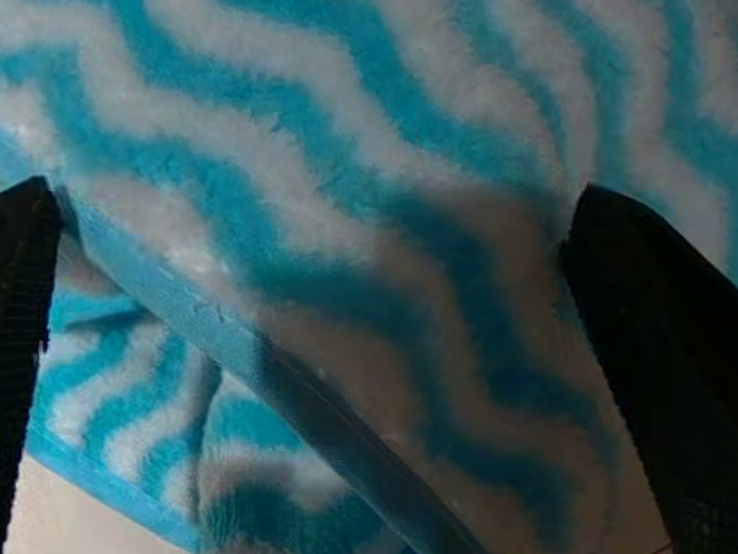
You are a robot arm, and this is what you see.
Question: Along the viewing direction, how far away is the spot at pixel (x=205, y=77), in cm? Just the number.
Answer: 12.3

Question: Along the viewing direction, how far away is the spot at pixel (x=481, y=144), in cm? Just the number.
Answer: 12.4

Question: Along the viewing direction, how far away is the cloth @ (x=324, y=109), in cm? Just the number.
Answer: 12.3

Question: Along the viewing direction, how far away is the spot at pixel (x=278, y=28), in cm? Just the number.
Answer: 12.6

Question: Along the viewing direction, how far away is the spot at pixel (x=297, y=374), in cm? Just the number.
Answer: 10.7

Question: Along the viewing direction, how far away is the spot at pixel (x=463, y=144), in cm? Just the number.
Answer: 12.3

